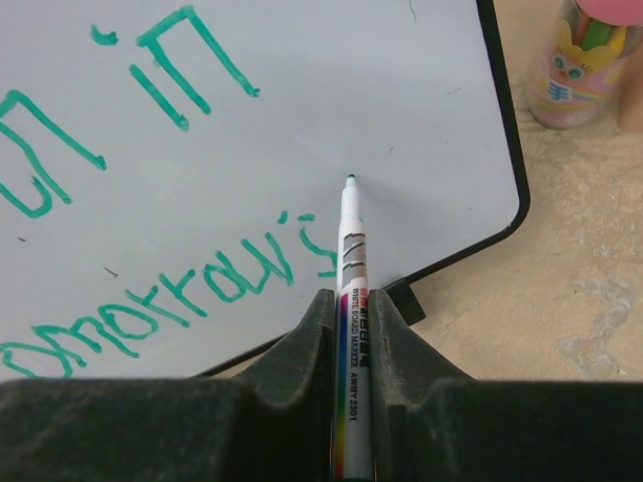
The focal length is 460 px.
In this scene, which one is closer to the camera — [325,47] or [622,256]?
[325,47]

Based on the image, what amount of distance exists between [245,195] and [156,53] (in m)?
0.06

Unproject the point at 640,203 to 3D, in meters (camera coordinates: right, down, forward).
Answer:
(0.184, -0.022, 0.248)

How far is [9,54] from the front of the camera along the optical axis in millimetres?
154

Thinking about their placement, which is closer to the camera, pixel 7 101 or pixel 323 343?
pixel 323 343

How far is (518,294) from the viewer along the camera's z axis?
0.824 feet

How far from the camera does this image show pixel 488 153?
7.33 inches

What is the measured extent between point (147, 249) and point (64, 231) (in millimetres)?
32

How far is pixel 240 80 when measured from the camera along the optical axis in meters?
0.16

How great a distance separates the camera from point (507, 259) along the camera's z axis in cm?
25.7

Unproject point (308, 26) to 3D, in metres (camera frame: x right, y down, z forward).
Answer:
(-0.004, -0.071, 0.153)

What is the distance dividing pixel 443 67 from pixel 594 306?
0.540ft

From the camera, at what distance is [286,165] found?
0.18 m

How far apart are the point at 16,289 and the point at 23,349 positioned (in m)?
0.04

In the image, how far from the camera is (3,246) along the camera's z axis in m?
0.19

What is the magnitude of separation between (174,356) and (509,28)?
0.939 ft

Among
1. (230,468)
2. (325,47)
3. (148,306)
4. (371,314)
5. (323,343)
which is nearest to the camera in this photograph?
(230,468)

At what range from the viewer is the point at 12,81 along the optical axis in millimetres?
158

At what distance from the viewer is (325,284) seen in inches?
8.63

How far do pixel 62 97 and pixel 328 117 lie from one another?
9.1cm

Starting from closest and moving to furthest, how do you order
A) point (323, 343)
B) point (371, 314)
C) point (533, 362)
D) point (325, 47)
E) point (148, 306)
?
1. point (323, 343)
2. point (371, 314)
3. point (325, 47)
4. point (148, 306)
5. point (533, 362)

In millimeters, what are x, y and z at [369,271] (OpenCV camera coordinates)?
(23, 15, 219)
